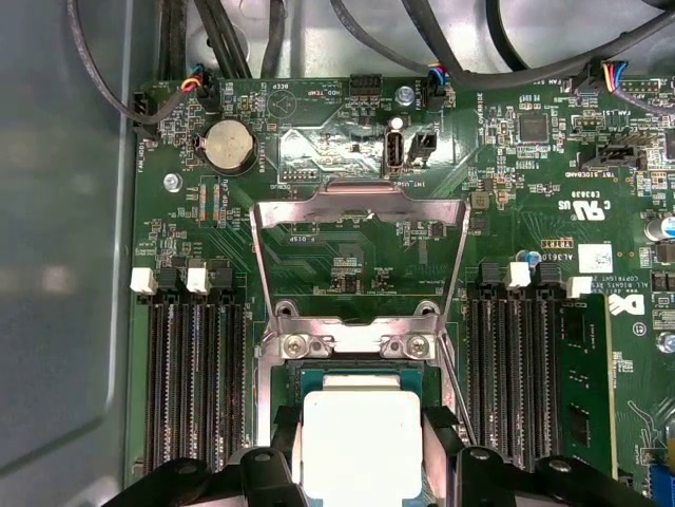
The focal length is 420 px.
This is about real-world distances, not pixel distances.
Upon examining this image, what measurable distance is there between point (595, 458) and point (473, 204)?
9.6 cm

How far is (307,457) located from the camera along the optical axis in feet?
0.478

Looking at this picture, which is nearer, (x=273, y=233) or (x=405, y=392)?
(x=405, y=392)

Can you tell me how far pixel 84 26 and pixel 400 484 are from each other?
192mm

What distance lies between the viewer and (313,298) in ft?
0.540

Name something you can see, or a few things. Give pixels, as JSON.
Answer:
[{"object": "cpu cover", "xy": [359, 202]}]

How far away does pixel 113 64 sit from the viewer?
15.8 cm

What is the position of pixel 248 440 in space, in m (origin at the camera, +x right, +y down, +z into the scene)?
(-0.034, 0.070, 0.160)

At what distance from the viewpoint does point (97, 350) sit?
15.0cm

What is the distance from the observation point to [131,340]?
6.41 inches

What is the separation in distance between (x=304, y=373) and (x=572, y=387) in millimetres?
96

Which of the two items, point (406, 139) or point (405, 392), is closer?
point (405, 392)

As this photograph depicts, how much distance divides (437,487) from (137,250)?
0.139 meters

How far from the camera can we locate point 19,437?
11.4cm

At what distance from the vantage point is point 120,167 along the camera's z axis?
0.164 metres

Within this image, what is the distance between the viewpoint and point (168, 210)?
0.554ft

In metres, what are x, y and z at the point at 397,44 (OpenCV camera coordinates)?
(0.027, -0.096, 0.187)
